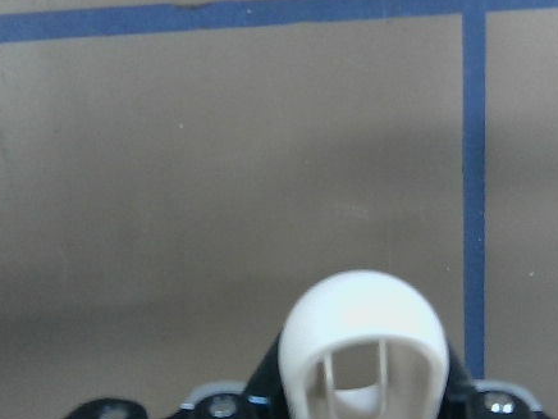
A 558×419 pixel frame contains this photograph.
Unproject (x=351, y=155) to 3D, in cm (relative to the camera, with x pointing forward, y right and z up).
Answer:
(24.2, 3.0, 2.2)

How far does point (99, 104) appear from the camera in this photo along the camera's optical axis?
0.23 metres

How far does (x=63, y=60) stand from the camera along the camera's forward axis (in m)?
0.23

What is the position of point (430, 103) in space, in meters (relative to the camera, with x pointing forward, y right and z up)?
(0.240, 0.062, 0.043)

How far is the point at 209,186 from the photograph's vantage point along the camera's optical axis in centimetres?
24.1

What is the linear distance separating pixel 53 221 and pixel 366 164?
12.8 cm

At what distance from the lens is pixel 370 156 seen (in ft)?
0.80

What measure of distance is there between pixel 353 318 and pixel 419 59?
14.1 cm

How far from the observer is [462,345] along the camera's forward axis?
26.2cm

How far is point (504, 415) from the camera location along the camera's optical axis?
99 mm

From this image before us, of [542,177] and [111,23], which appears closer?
[111,23]

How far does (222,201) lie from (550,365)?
0.17 meters

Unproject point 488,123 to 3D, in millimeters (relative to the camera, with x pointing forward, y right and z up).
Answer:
(243, 87, 36)

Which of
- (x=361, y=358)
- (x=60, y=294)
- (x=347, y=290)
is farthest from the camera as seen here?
(x=60, y=294)

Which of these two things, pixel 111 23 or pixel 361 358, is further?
pixel 111 23

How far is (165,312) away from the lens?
0.25 m

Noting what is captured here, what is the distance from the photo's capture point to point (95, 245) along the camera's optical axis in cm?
24.3

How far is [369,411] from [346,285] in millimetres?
33

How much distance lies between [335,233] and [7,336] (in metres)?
0.14

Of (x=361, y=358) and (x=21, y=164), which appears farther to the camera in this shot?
(x=21, y=164)

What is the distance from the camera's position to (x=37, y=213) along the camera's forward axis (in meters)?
0.24

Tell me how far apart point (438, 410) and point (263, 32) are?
15.8cm

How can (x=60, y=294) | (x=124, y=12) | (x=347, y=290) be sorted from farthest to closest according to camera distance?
(x=60, y=294)
(x=124, y=12)
(x=347, y=290)
